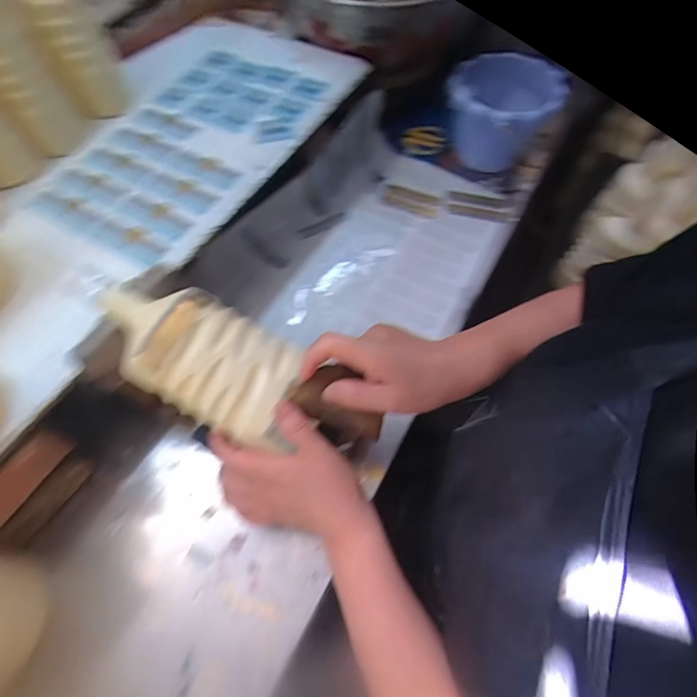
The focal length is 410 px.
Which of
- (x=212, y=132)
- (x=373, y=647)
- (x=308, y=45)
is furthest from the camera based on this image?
(x=308, y=45)

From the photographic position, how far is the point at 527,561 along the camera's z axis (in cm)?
25.9

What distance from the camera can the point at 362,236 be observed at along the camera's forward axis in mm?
607

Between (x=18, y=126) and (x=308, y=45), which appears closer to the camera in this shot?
(x=18, y=126)

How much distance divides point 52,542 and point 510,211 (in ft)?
2.40

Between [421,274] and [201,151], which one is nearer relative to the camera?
[201,151]

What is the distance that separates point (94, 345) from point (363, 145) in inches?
19.68

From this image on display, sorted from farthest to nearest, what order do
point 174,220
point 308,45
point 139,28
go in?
point 139,28 → point 308,45 → point 174,220

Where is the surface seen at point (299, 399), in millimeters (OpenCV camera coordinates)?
(-43, 45, 359)

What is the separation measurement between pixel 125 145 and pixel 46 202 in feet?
0.40

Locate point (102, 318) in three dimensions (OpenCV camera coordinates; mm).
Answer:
(-219, -27, 366)

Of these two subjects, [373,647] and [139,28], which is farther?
[139,28]

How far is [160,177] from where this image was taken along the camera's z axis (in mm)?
490

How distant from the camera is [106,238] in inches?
17.77

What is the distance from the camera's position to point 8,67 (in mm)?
441

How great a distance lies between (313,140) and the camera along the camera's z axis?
55.1 cm

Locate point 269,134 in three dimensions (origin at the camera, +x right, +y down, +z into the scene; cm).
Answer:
(-10.2, -27.6, 53.0)

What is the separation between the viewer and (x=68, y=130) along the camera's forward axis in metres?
0.52

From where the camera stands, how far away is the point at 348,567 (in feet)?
1.09

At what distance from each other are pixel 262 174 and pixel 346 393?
0.31 metres

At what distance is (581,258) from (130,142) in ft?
2.51

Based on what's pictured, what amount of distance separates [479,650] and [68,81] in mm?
716

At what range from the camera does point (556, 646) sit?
0.22 meters
